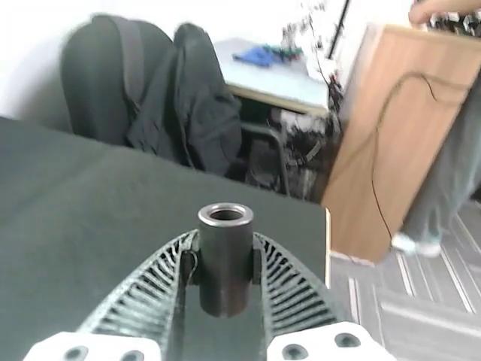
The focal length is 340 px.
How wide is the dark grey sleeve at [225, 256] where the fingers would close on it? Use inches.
0.8 in
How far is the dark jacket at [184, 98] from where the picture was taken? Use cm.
79.1 cm
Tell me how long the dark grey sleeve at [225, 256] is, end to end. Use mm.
41 mm
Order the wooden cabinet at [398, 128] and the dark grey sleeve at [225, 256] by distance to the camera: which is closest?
The dark grey sleeve
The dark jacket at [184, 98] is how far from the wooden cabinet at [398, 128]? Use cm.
68.2 cm
